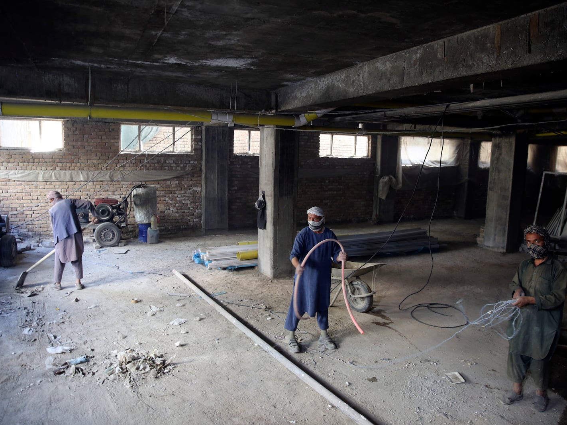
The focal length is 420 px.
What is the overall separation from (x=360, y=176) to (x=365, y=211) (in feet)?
3.91

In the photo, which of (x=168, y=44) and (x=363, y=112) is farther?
(x=363, y=112)

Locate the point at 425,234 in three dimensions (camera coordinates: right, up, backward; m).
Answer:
(3.37, -0.52, -9.96)

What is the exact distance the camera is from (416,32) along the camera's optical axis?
3.47 m

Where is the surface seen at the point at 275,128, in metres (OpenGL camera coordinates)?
(-0.14, 1.44, -7.20)

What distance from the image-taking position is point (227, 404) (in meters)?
3.75

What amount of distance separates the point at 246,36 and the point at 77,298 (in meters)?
4.76

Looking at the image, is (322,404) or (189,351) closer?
(322,404)

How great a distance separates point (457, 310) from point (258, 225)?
138 inches

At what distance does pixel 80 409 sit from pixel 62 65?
3.78 meters

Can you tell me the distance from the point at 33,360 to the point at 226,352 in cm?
201

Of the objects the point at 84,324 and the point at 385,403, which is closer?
the point at 385,403

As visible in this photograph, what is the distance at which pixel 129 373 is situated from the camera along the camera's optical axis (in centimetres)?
418

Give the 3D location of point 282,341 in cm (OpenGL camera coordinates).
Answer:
(-1, -154, -503)

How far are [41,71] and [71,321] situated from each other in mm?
3199

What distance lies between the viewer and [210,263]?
26.0 feet

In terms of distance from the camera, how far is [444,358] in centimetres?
469

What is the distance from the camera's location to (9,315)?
559 centimetres

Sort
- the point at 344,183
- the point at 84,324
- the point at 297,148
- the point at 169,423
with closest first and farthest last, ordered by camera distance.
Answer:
1. the point at 169,423
2. the point at 84,324
3. the point at 297,148
4. the point at 344,183

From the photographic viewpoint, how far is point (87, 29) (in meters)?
3.51

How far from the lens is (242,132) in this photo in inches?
477

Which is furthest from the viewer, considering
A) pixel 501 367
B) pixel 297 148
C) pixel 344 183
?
pixel 344 183

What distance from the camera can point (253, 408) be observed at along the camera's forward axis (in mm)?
3698
